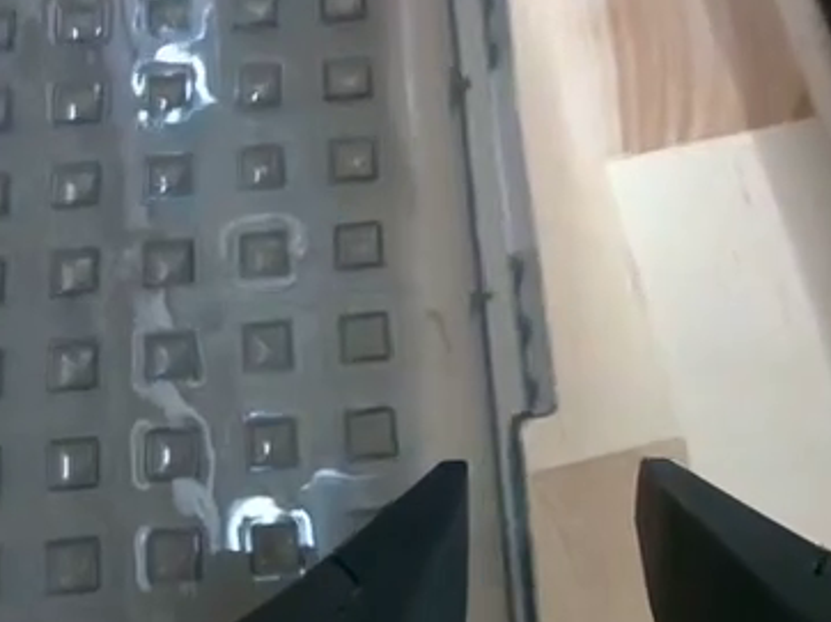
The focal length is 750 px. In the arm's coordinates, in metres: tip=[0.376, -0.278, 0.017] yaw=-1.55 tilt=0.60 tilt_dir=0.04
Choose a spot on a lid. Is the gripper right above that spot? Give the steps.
Lid: at (113, 262)
Going straight down, the gripper lands at: (557, 510)
Gap right in the image ≈ -0.081 m
Gap up in the image ≈ 0.043 m
Image right, in the arm's axes = (cos(yaw), sin(yaw)) = (cos(-1.55), sin(-1.55)) = (0.021, -1.000)
Image up, in the arm's axes = (-sin(yaw), cos(yaw)) = (1.000, 0.021)
Move = gap right × image right + gap up × image up = -0.081 × (0.021, -1.000) + 0.043 × (1.000, 0.021) = (0.041, 0.082) m
Goal = tip + move = (0.376, -0.278) + (0.041, 0.082) = (0.417, -0.196) m
Distance to move = √(0.041² + 0.082²) = 0.092 m
Lined up (within 0.02 m)? 0.092 ≥ 0.02, so no
